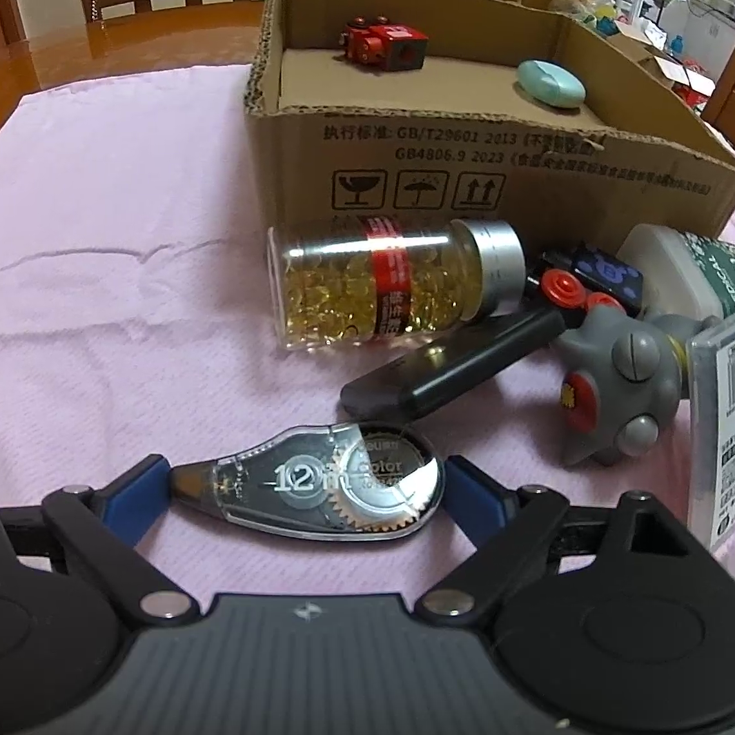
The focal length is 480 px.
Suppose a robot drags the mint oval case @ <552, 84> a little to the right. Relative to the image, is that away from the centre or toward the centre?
Away from the centre.
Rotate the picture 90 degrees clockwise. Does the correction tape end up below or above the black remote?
Above.
